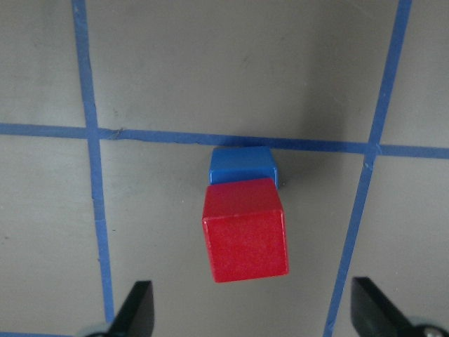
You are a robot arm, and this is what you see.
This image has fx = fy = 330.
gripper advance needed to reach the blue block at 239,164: 83 millimetres.
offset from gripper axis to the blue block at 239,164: 2 millimetres left, 52 millimetres up.
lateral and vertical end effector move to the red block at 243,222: 1 millimetre left, 21 millimetres up.
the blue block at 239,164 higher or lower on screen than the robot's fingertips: Higher.
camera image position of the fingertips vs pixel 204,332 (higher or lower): Higher.
